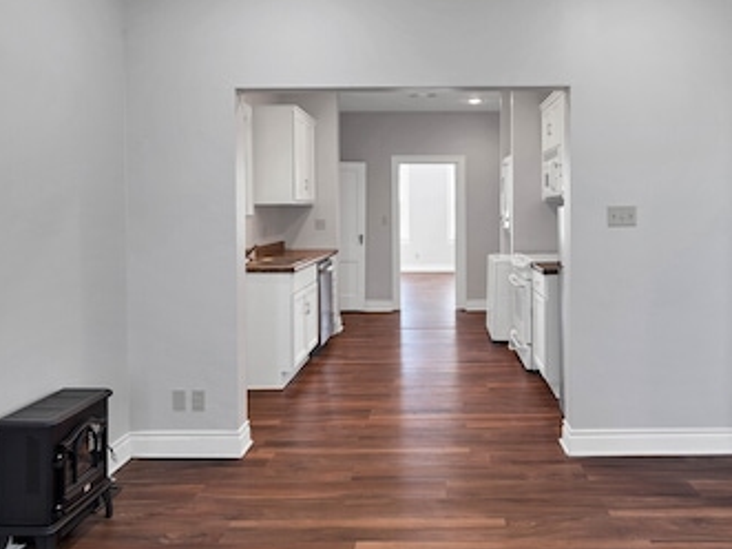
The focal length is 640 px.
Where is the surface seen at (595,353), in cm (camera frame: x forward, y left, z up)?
(342, -126, -42)

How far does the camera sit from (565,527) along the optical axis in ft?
8.97

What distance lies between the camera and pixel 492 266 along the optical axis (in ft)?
21.4

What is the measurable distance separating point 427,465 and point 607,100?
2167 mm

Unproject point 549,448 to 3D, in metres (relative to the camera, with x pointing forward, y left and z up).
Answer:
(3.60, -1.04, -0.97)

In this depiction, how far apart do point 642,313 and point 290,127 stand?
3923mm

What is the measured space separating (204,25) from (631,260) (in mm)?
2620

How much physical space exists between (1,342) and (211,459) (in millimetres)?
1396

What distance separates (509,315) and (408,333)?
52.7 inches

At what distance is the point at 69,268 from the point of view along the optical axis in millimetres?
3108

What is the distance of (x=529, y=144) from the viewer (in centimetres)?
620

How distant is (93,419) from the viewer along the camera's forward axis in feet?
9.66

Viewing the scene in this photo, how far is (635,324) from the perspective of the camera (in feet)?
11.1

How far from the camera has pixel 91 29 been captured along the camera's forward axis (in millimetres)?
3213

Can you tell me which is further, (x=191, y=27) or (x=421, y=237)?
(x=421, y=237)

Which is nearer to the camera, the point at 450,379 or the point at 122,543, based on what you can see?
the point at 122,543

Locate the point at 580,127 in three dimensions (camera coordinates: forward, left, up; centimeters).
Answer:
(330, -116, 80)

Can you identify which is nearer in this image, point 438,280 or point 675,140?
point 675,140

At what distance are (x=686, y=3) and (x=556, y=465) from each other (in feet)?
8.39

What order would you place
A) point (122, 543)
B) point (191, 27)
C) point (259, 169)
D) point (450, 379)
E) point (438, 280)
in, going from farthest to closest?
point (438, 280), point (259, 169), point (450, 379), point (191, 27), point (122, 543)

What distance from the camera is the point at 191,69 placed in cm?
349

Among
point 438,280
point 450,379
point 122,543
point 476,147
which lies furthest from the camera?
point 438,280

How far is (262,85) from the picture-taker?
3.47 meters
